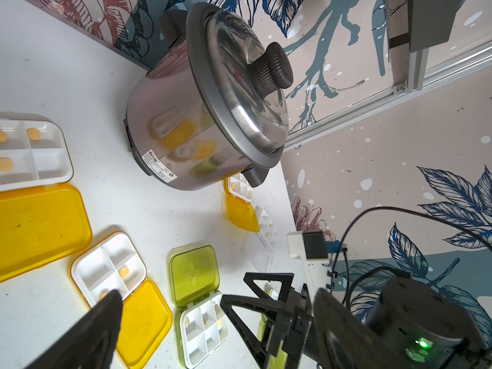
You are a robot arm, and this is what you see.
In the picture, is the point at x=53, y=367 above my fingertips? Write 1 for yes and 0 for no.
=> 0
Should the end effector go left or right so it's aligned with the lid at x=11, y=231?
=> left
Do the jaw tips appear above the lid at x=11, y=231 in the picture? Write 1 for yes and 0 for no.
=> 0
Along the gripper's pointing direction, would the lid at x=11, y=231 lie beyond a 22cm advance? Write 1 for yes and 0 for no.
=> 0
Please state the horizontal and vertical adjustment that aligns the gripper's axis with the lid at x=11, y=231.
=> left: 19.1cm, down: 3.9cm
